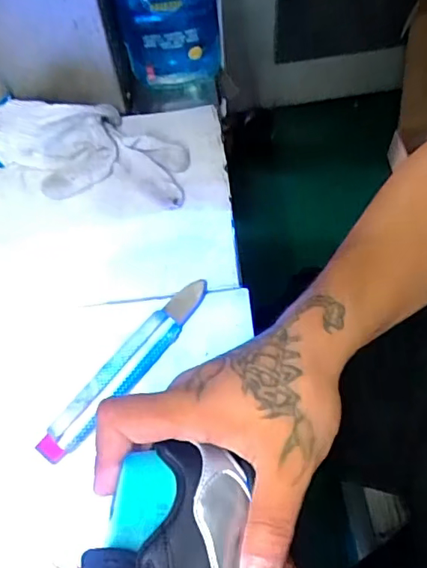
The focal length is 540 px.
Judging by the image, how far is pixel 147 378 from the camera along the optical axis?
40.1cm

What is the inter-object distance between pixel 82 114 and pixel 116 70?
59 millimetres

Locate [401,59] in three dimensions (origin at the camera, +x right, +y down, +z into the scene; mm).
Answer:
(442, -530, 1258)

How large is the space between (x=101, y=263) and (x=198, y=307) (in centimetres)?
9.2

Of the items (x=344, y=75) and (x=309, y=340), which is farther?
(x=344, y=75)

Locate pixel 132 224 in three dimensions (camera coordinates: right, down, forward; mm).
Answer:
(-68, -51, 460)

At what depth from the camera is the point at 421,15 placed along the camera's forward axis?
1081 millimetres

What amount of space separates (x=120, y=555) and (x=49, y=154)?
0.340 meters

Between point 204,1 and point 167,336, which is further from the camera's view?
point 204,1

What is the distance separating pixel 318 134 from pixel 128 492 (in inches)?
51.69

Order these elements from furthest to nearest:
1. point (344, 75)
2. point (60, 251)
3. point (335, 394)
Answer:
point (344, 75), point (60, 251), point (335, 394)

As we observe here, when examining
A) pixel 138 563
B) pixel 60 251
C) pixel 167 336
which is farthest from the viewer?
pixel 60 251

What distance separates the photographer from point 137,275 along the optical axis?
44.2 centimetres

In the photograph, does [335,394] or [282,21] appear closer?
[335,394]

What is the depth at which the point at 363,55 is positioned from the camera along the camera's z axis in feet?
3.954

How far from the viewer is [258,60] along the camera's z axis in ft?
3.920

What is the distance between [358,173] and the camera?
157.5 centimetres

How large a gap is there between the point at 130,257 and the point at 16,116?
16.1cm

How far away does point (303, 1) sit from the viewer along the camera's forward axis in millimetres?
1099

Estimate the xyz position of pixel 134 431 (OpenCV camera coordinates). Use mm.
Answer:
(-41, 76, 282)

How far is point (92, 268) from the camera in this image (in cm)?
44.8

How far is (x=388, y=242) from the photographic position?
32.6cm

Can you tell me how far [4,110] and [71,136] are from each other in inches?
2.40
